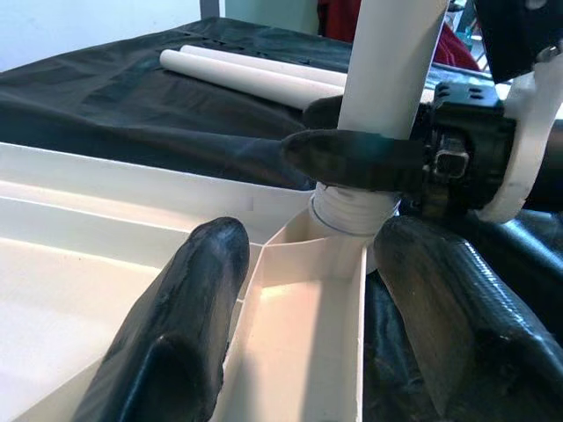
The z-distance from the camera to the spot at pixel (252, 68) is 448 mm.
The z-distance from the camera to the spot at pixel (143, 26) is 672 mm.
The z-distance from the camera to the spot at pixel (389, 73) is 146 mm.
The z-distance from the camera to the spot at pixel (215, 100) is 436 mm.
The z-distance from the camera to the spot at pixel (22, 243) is 222 mm.
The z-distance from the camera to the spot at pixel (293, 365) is 169 mm.
